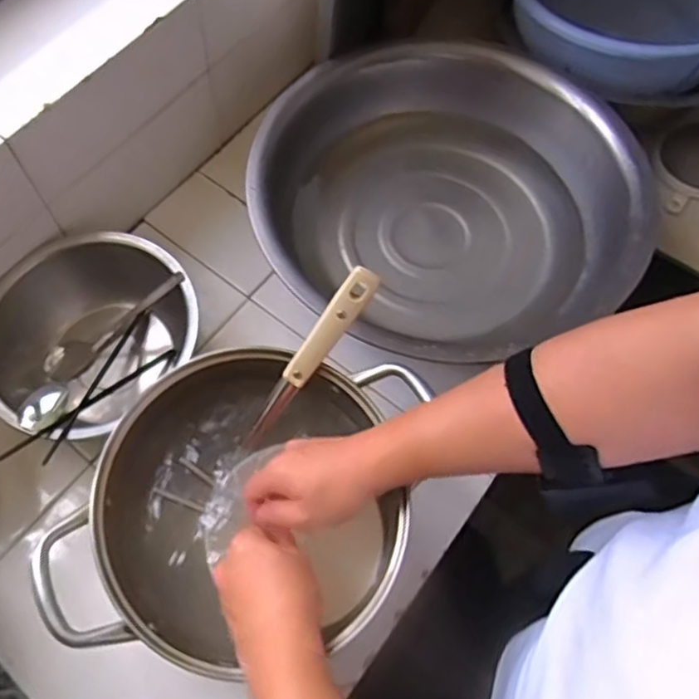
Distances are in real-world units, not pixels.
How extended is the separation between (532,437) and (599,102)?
46.4cm

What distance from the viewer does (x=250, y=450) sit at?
0.585 m

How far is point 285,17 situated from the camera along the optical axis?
738mm

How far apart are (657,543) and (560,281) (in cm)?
37.5

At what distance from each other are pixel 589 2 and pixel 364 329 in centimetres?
62.0

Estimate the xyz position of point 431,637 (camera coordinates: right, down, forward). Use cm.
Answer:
(14.0, 51.2, 120.7)

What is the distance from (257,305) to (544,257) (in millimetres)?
329

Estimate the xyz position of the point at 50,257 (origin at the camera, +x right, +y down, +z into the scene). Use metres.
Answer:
(-0.306, -0.094, 0.612)

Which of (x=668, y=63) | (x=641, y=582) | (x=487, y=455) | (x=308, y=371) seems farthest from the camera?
(x=668, y=63)

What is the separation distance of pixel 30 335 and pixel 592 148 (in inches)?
25.50

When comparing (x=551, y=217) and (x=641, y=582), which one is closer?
(x=641, y=582)

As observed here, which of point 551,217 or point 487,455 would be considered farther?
point 551,217

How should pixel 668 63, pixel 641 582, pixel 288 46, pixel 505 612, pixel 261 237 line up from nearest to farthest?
pixel 641 582 → pixel 261 237 → pixel 668 63 → pixel 288 46 → pixel 505 612

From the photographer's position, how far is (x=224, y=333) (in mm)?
728

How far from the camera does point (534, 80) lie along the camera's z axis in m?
0.738

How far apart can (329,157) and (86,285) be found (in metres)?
0.350

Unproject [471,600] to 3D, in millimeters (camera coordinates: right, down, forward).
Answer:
(218, 458, 1244)

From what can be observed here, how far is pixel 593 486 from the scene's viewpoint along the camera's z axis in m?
0.450

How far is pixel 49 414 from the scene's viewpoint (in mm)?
578

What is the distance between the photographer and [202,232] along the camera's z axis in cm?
75.6

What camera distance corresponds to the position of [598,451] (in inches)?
16.47

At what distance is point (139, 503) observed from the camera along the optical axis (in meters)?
0.577

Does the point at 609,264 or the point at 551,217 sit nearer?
the point at 609,264
